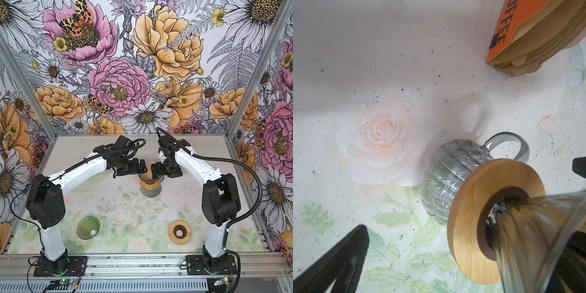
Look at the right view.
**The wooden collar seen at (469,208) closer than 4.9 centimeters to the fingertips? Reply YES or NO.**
YES.

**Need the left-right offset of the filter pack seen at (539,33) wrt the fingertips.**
Right: 4.5 inches.

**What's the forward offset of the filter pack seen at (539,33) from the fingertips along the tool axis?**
About 6.7 inches.

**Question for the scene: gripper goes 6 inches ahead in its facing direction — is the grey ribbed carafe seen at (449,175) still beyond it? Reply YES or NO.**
NO.

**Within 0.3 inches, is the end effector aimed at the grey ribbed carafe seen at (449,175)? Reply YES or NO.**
NO.

